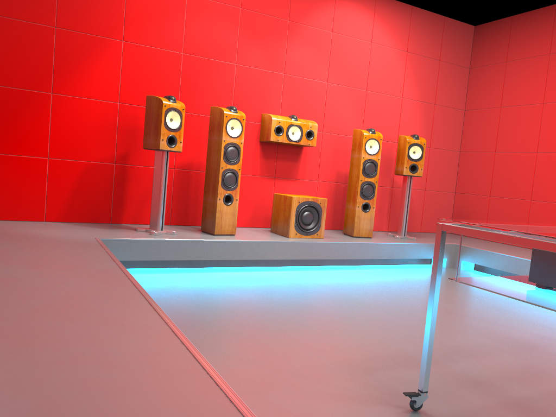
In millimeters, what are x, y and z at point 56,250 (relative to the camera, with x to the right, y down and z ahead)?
(-1258, 236, 2731)

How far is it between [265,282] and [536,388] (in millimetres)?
1913

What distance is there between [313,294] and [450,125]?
135 inches

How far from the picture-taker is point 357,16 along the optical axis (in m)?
4.95

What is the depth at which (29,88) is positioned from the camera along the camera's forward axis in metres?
3.64

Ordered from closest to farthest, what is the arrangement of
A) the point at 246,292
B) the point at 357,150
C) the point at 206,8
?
the point at 246,292 → the point at 206,8 → the point at 357,150

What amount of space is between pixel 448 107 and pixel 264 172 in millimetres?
2524

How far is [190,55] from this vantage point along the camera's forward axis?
13.7ft

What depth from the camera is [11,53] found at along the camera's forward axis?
356 cm

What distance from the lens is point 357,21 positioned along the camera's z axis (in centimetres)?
496

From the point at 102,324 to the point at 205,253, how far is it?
203cm

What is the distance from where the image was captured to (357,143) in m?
4.64

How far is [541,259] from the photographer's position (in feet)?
5.45

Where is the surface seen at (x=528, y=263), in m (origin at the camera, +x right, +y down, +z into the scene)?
(2.16, 0.48, 4.15)

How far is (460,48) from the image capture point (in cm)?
567

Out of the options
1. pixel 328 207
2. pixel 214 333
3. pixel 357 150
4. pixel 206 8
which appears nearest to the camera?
pixel 214 333

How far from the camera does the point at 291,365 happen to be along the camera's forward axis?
2.02 meters

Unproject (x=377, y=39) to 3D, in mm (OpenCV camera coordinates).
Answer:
(1055, -1785, 5098)

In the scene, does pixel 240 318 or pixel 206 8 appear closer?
pixel 240 318

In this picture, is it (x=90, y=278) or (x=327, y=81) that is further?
(x=327, y=81)

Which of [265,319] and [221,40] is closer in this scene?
[265,319]

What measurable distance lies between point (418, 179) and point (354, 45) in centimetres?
171

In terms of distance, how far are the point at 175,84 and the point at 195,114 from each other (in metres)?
0.30
